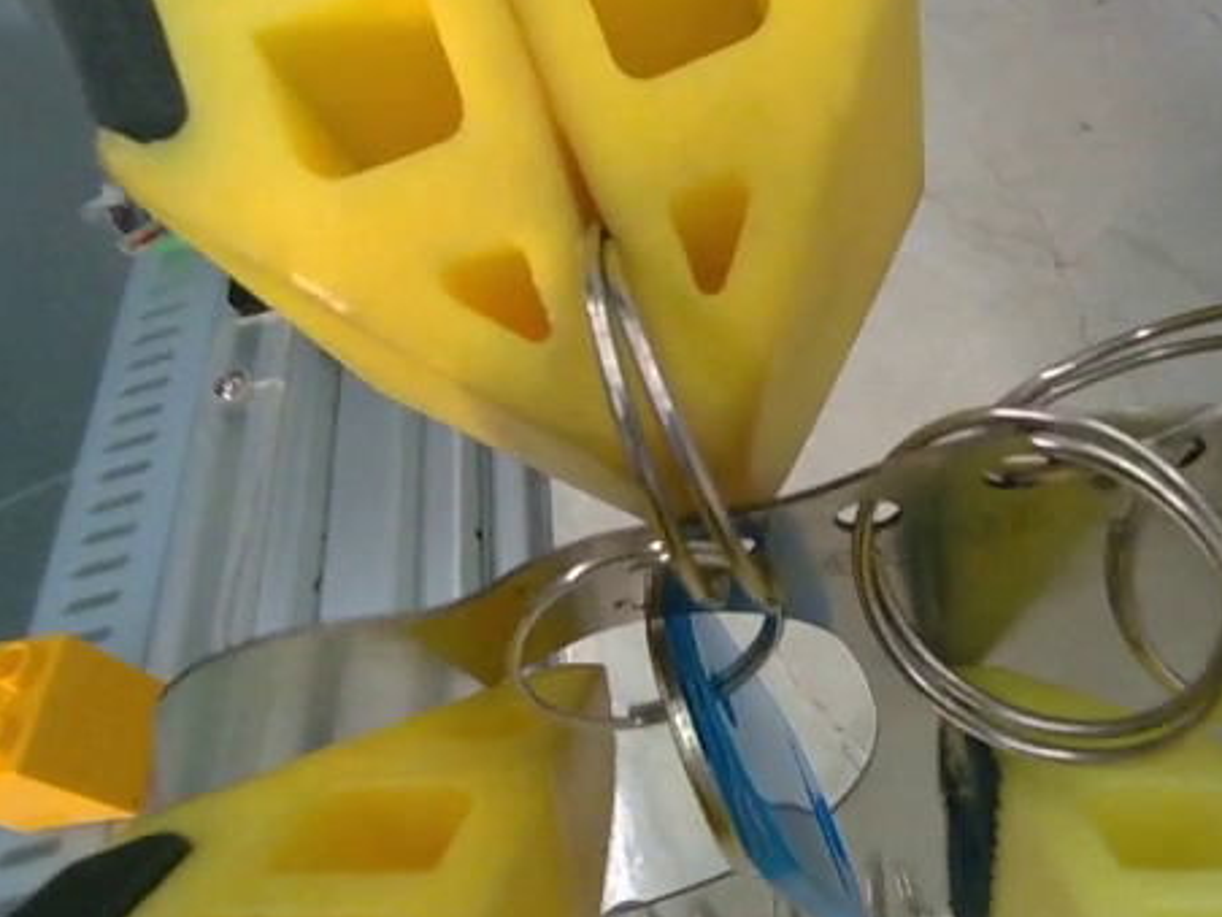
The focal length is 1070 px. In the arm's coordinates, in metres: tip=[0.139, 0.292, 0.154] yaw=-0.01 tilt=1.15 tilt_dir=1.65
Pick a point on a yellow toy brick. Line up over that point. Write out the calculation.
Yellow toy brick: at (31, 737)
Where the gripper would land: (777, 721)
Gap right in the image ≈ -0.183 m
Gap up in the image ≈ 0.043 m
Image right, in the arm's axes = (cos(yaw), sin(yaw)) = (cos(-0.01), sin(-0.01)) = (1.000, -0.010)
Image up, in the arm's axes = (-sin(yaw), cos(yaw)) = (0.010, 1.000)
Move = gap right × image right + gap up × image up = -0.183 × (1.000, -0.010) + 0.043 × (0.010, 1.000) = (-0.183, 0.045) m
New position = tip + move = (0.139, 0.292) + (-0.183, 0.045) = (-0.044, 0.337) m
Distance to move = √((-0.183)² + 0.045²) = 0.188 m
Lined up before the move (within 0.02 m)? 0.188 ≥ 0.02, so no
